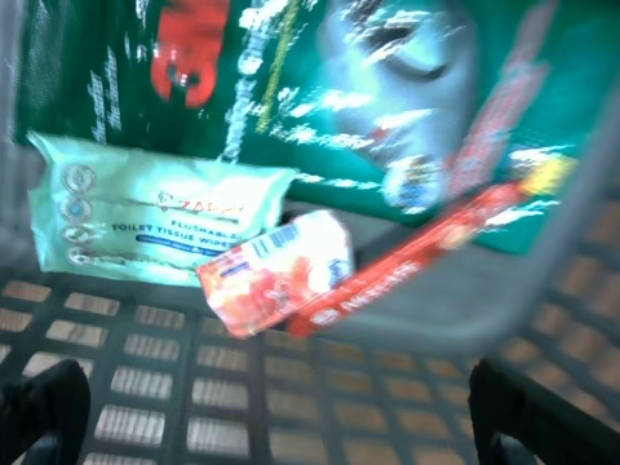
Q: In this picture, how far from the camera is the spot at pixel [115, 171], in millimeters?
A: 189 millimeters
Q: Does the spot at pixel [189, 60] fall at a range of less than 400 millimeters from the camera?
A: yes
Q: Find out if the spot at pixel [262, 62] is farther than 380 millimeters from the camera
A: no
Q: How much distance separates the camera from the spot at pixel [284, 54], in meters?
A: 0.198 meters
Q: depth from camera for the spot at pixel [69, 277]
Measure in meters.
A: 0.218 meters
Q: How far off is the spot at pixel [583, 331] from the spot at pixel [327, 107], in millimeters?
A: 190 millimeters
